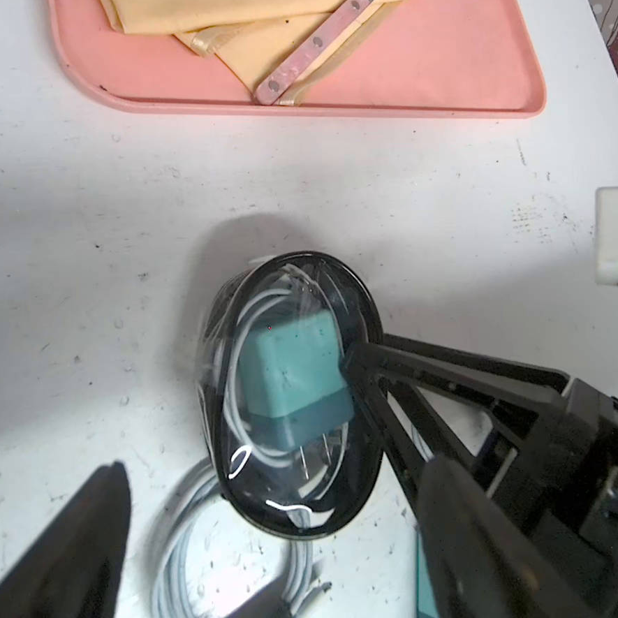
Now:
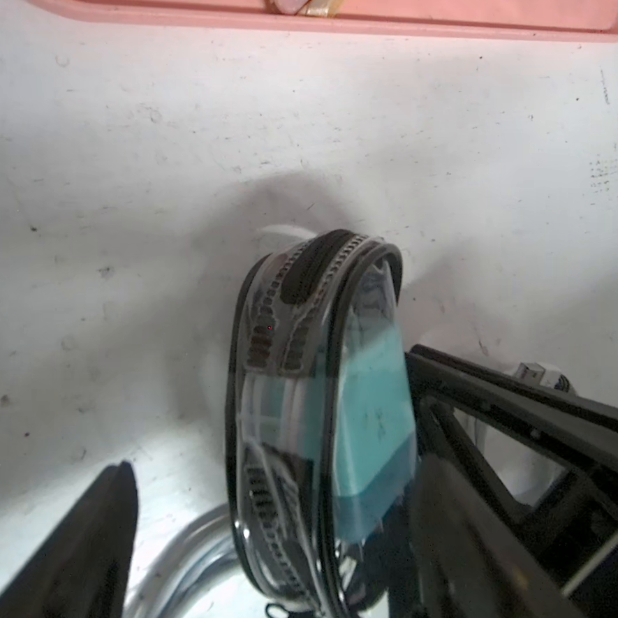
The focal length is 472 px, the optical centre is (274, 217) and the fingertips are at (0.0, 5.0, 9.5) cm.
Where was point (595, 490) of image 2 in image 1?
[497, 423]
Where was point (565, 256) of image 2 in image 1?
[493, 281]
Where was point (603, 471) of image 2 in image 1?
[500, 405]
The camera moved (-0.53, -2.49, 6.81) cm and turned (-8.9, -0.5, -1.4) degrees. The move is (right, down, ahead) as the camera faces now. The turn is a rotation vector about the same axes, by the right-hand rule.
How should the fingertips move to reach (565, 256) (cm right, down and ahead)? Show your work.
Same point in image 1: (493, 281)
Lens distortion: small
Without the rotation = (493, 281) rotated by (8.9, 0.5, 1.4) degrees = (495, 213)
Shift in x = 495 - 565 = -70 px
Pixels from centre = 495 - 274 = 221 px
Depth = (focal length * move right - pixels from centre * move ahead) / shift = (472 * (-0.53) - 221 * 6.81) / (-70) = (-250.16 - 1505.01) / (-70) = -1755.17 / (-70) = 25.1 cm
Right of the camera ~ 15.5 cm
Down from the camera ~ 1.9 cm
From the fingertips = (right, down, depth) - fingertips = (15.5, 1.9, 25.1) - (0.0, 5.0, 9.5) = (15.5, -3.1, 15.6) cm
Between the fingers? no
